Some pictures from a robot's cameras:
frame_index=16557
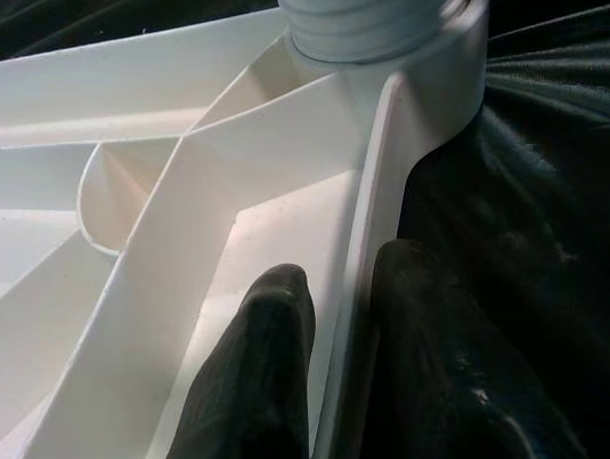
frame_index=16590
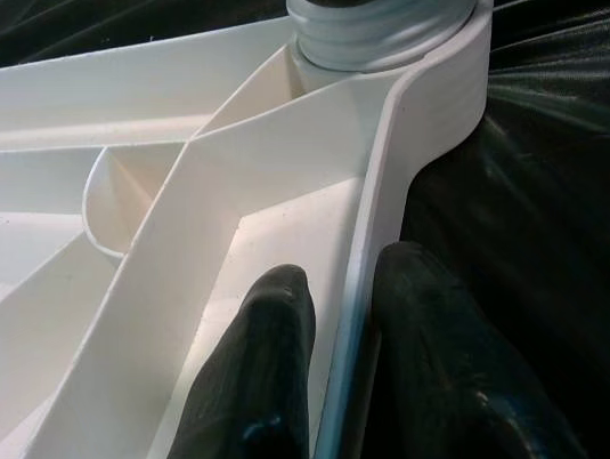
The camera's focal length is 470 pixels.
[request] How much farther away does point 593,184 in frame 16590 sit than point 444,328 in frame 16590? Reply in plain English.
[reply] My estimate is 0.060 meters.
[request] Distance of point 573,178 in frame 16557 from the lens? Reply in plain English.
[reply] Estimated at 0.126 meters.
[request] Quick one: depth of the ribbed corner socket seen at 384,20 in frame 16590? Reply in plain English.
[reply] 0.119 meters from the camera.
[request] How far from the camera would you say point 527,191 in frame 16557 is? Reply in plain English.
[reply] 0.129 meters or so.
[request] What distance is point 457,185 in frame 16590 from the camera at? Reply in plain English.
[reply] 0.142 meters from the camera.
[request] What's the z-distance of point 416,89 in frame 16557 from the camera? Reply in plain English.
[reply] It's 0.131 meters away.
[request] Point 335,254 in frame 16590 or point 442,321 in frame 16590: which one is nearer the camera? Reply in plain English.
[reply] Point 442,321 in frame 16590 is in front.
